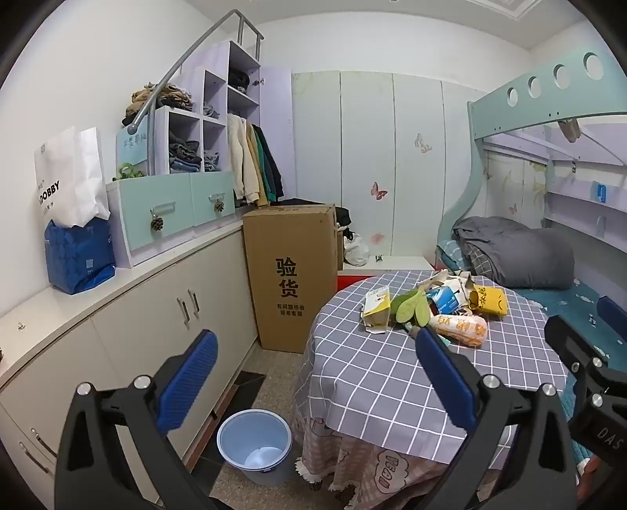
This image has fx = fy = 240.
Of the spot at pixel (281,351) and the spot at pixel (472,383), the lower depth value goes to the spot at pixel (472,383).
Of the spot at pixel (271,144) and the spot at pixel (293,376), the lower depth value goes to the spot at pixel (293,376).
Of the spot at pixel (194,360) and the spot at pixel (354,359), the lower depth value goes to the spot at pixel (194,360).
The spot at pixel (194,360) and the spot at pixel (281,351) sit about 145 cm from each other.
